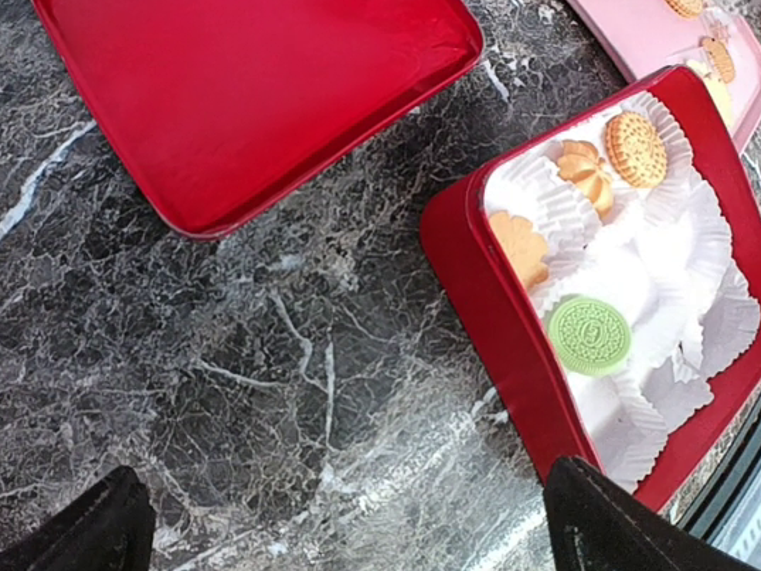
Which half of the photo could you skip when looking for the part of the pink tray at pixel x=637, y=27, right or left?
left
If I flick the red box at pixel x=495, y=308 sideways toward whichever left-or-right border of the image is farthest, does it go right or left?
left
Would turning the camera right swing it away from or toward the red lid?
away from
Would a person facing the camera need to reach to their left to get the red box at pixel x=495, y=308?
yes
